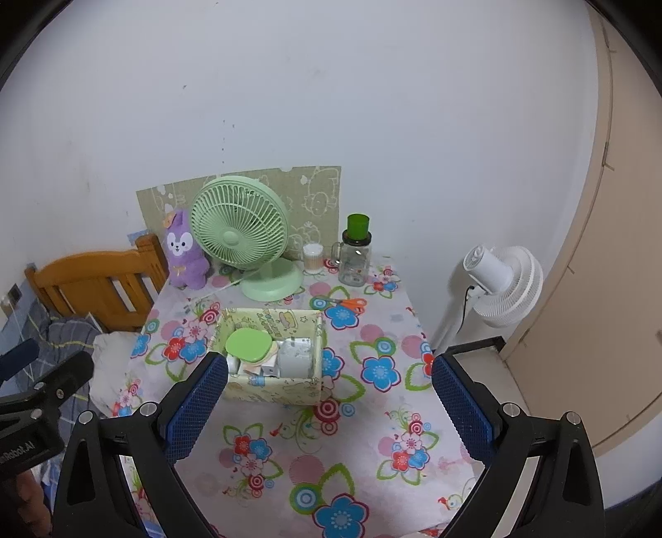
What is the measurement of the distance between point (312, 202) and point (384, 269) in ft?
0.929

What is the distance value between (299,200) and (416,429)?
23.97 inches

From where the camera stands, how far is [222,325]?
45.9cm

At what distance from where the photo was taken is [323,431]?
390mm

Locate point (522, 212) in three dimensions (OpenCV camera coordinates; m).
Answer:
(0.741, -0.274, 0.744)

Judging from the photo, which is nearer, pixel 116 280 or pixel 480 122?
pixel 480 122

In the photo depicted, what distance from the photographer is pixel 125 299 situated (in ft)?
2.543

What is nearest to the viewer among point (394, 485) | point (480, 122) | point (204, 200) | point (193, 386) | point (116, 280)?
point (193, 386)

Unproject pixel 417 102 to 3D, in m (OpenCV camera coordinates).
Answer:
(0.226, -0.465, 0.506)

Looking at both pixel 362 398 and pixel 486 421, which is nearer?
pixel 486 421

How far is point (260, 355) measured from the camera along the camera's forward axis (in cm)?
44.0

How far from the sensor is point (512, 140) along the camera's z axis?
566 millimetres

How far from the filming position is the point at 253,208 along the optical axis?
43.2 centimetres

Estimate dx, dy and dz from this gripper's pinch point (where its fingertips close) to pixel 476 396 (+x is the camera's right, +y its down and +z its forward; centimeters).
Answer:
(5.2, 0.4, -5.5)

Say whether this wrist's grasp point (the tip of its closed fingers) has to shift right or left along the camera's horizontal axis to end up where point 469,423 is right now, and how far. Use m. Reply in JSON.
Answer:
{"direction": "right", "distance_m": 0.049}

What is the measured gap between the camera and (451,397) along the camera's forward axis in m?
0.089

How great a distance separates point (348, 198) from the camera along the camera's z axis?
0.677m

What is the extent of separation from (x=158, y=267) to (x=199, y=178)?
1.048 ft

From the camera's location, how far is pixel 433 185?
0.669 m

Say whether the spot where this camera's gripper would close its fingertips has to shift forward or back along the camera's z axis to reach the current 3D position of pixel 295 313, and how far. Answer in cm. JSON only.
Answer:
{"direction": "forward", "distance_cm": 35.3}

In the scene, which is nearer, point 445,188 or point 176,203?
point 176,203

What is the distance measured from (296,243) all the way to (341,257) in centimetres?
17.4

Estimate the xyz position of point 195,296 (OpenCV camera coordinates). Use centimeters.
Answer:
(-37.5, 3.6, 64.8)

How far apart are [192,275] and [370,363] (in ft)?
1.707

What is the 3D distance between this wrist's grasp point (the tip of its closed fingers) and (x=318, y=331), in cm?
31.9

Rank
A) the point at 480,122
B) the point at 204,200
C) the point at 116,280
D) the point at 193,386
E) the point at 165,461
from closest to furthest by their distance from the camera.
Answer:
1. the point at 165,461
2. the point at 193,386
3. the point at 204,200
4. the point at 480,122
5. the point at 116,280

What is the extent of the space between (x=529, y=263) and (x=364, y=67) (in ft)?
2.391
